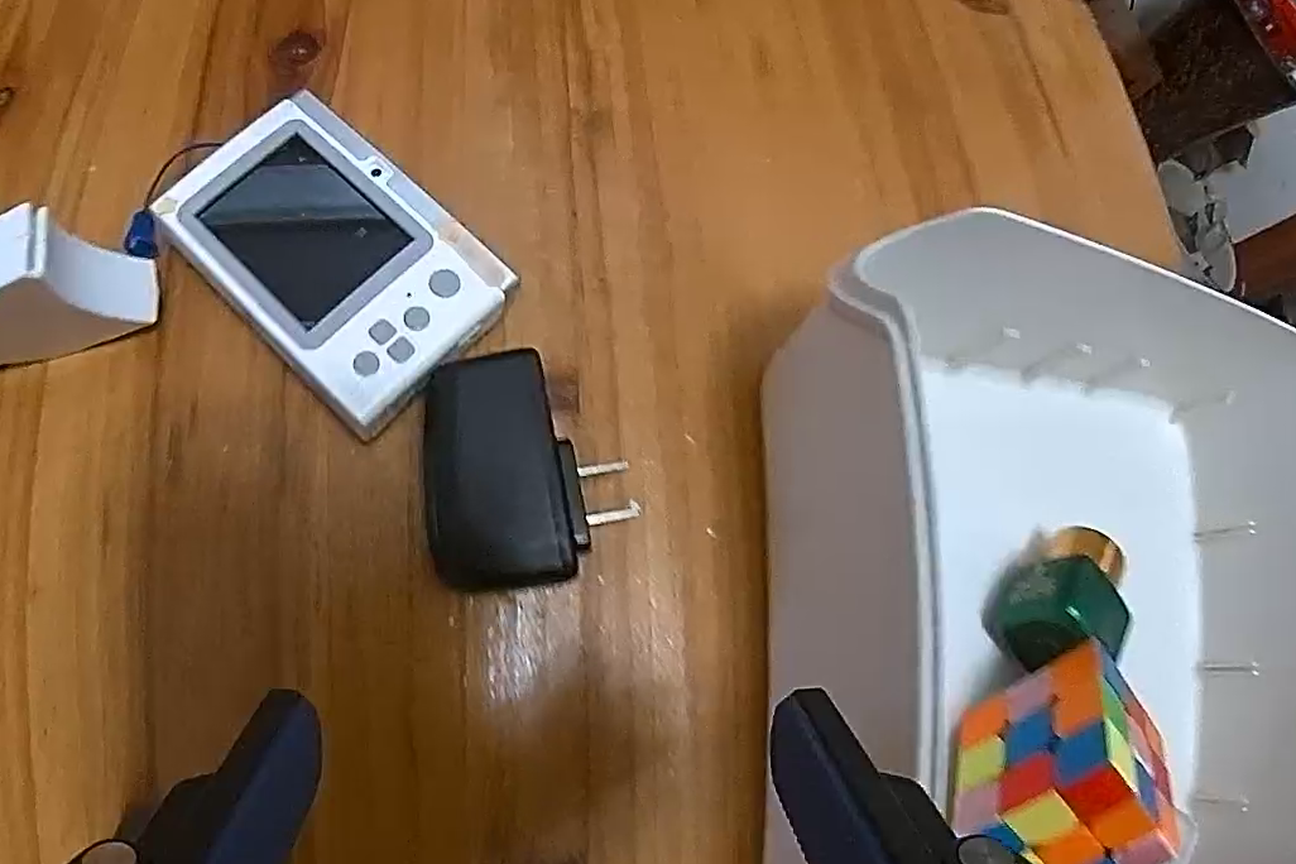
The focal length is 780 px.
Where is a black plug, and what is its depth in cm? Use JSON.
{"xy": [505, 503], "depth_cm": 18.5}
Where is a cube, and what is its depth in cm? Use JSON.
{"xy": [1059, 771], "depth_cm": 16.4}
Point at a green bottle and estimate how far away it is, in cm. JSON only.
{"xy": [1066, 600], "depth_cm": 19.6}
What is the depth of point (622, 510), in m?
0.214
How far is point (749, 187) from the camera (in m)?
0.238
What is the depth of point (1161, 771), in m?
0.171
